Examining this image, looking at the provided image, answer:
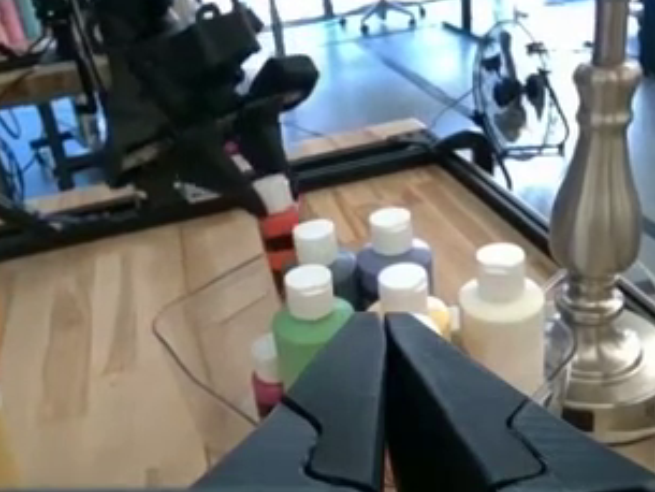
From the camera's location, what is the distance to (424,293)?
1.264ft

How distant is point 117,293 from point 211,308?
118mm

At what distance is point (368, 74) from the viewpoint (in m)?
3.892

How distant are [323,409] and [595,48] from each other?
404 millimetres

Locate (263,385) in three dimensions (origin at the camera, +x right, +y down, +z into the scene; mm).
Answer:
(-42, 90, 455)

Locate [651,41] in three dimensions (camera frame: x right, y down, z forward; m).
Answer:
(1.572, -0.989, 3.350)

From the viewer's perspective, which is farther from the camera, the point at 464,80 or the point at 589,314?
the point at 464,80

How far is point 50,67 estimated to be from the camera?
5.476 feet

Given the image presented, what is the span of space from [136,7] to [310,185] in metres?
0.443

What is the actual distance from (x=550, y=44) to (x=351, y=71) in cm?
109.6

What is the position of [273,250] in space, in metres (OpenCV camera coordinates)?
(-0.040, 0.003, 0.520)

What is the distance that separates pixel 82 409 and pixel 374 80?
336.5 centimetres

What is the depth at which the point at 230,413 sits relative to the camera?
55.7 cm

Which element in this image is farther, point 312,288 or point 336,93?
point 336,93

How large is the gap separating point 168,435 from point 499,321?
0.942ft

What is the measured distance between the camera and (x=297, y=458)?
6.3cm

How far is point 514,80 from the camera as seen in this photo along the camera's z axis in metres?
2.578

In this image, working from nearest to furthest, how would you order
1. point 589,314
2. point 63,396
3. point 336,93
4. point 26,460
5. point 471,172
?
point 589,314, point 26,460, point 63,396, point 471,172, point 336,93

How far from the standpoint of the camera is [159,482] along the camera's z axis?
1.647 feet

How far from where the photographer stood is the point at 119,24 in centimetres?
50.1

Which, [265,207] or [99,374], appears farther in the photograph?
[99,374]

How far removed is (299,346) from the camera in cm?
39.6

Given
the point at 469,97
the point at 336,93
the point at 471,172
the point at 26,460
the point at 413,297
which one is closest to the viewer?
the point at 413,297
